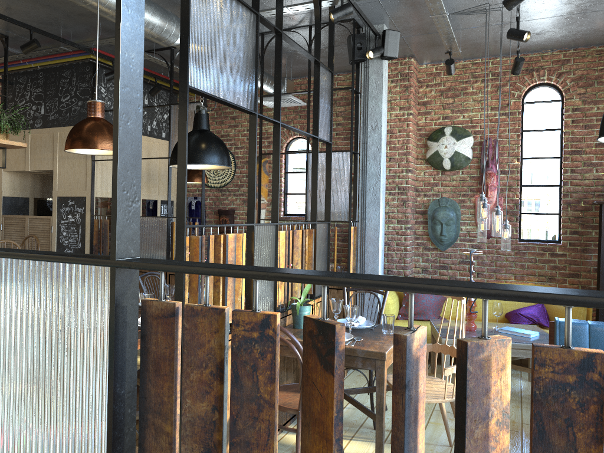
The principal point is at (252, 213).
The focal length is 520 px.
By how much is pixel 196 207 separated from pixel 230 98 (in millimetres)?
4833

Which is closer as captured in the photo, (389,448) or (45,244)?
(389,448)

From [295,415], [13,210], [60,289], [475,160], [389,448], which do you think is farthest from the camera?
[13,210]

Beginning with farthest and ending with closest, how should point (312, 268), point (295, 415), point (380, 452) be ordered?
point (312, 268)
point (295, 415)
point (380, 452)

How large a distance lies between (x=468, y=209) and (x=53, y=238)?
507 centimetres

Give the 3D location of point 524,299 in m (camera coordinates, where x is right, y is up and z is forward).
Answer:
(0.26, -0.08, 0.49)

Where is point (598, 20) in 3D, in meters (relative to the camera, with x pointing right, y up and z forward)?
(3.20, 1.78, 4.80)

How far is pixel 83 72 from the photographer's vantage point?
642cm

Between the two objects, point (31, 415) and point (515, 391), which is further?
point (515, 391)

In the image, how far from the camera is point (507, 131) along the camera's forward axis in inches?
231

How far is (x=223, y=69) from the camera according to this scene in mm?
2778

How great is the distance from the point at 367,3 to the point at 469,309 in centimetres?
279

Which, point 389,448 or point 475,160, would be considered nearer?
point 389,448

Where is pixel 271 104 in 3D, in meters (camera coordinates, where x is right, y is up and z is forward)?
(0.23, 1.38, 6.64)

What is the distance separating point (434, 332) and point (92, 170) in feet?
14.0

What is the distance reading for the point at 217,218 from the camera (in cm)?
757

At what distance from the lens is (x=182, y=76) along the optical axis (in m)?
2.46

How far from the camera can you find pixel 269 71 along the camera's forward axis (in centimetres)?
673

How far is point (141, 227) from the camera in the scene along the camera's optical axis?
19.7 ft

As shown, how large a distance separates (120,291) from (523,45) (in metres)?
6.01

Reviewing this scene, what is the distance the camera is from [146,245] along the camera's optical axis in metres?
5.96

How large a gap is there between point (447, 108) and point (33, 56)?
15.7 feet

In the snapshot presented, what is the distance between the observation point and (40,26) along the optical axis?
17.2 feet
